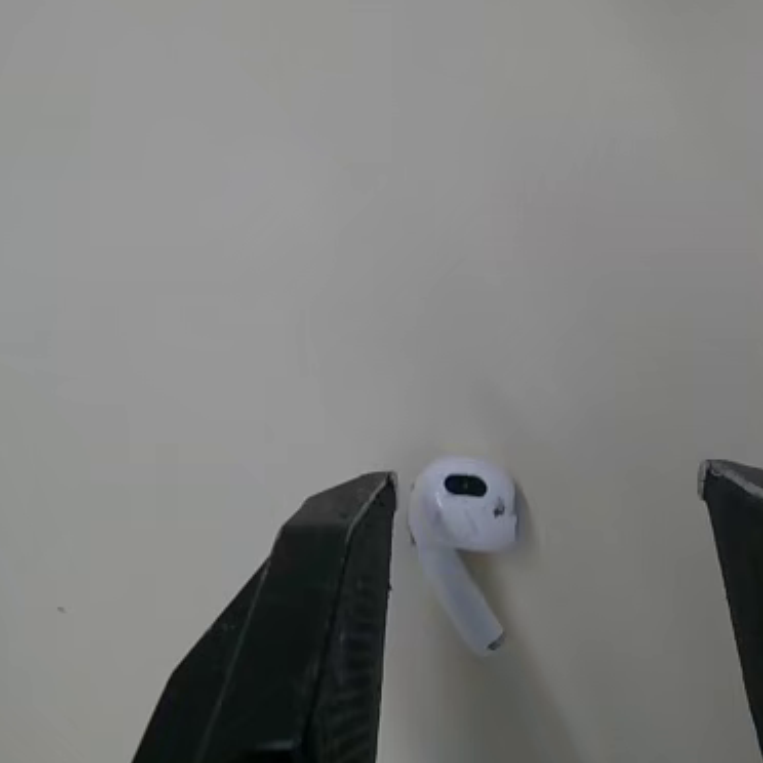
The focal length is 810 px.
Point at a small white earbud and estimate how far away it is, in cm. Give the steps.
Pixel: (458, 515)
Opposite edges: (448, 614), (473, 458)
Size in the image = √((473 − 448)² + (614 − 458)²) = 158 px
Real size ≈ 2.3 cm
Distance from the camera = focal length × real size / size in the image = 810 × 2.3 / 158 = 11.8 cm
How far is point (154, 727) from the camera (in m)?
0.06
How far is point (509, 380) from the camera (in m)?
0.12
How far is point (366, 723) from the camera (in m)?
0.07
